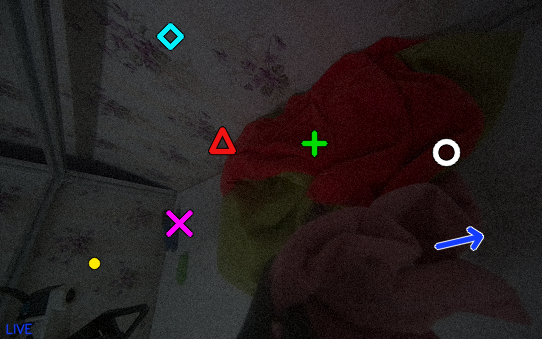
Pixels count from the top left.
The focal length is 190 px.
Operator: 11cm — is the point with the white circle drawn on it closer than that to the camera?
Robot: No
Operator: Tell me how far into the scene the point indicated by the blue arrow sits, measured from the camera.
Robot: ~17.9cm
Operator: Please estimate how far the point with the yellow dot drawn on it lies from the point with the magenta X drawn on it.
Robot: ~30.3cm
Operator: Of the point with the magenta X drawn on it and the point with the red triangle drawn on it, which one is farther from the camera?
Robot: The point with the magenta X drawn on it
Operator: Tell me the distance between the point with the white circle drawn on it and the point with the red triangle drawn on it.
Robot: ~45.4cm
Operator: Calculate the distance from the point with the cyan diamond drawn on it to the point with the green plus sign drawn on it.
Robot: ~26.6cm
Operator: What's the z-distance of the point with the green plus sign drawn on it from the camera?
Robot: ~21.0cm
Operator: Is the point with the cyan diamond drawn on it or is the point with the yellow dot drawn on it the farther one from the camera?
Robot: The point with the yellow dot drawn on it
